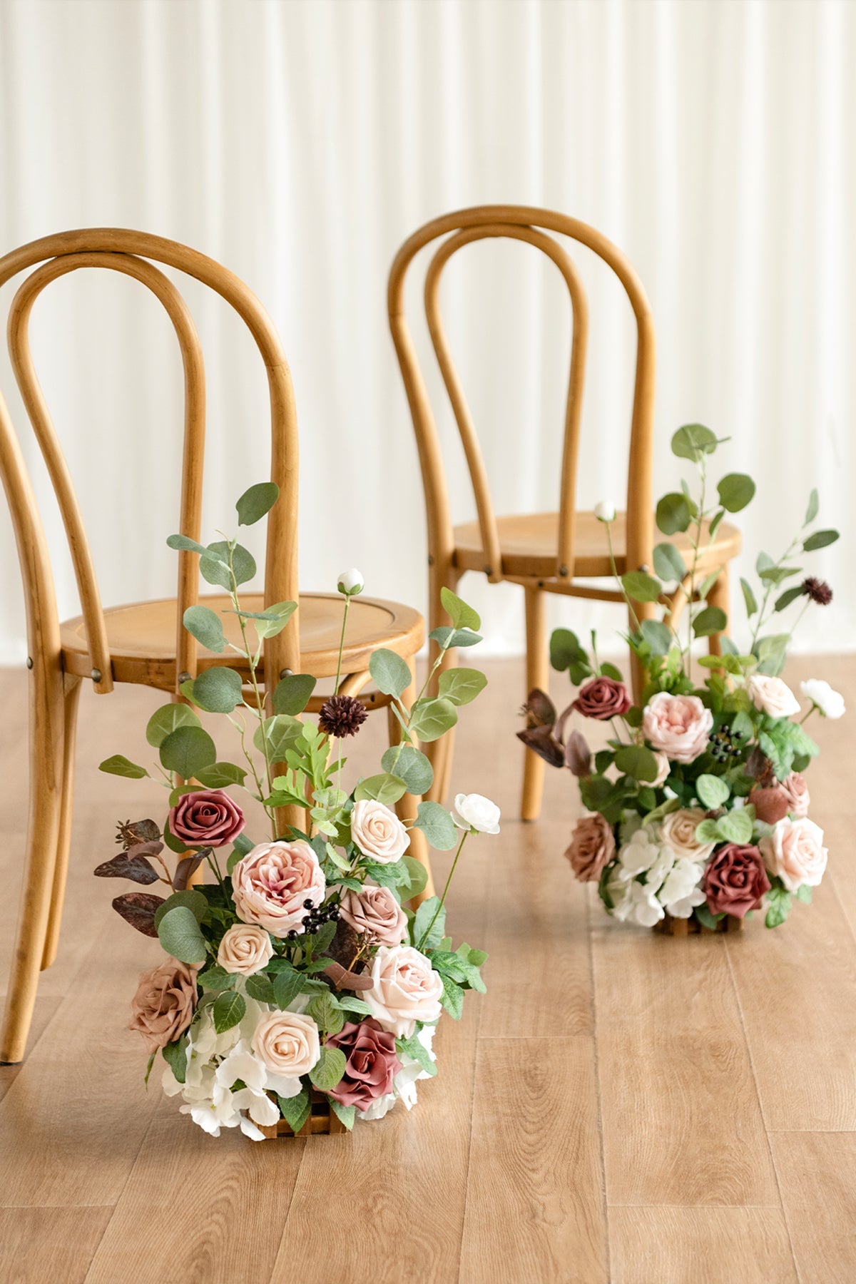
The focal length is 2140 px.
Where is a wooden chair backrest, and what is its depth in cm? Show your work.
Pixel: (421, 406)
Edges: (483, 205), (568, 578)
Size in pixels = √((568 − 483)² + (578 − 205)²) = 383 px
True size ≈ 49.7 cm
Distance from the camera = focal length × true size / size in pixels = 2140 × 49.7 / 383 = 277.7 cm
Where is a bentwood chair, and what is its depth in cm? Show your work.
Pixel: (531, 534)
Edges: (501, 205), (536, 812)
Size in pixels = √((536 − 501)² + (812 − 205)²) = 608 px
True size ≈ 81.7 cm
Distance from the camera = focal length × true size / size in pixels = 2140 × 81.7 / 608 = 287.6 cm
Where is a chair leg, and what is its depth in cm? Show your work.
Pixel: (64, 822)
Edges: (49, 966), (75, 678)
Size in pixels = √((75 − 49)² + (966 − 678)²) = 289 px
True size ≈ 33.5 cm
Distance from the camera = focal length × true size / size in pixels = 2140 × 33.5 / 289 = 248.1 cm
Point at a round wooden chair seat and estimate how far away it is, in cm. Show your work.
Pixel: (314, 622)
Edges: (60, 645), (422, 627)
Size in pixels = √((422 − 60)² + (645 − 627)²) = 362 px
True size ≈ 42.3 cm
Distance from the camera = focal length × true size / size in pixels = 2140 × 42.3 / 362 = 250.1 cm
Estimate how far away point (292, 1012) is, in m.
2.224
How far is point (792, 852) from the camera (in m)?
2.616
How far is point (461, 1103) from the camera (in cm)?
231.8
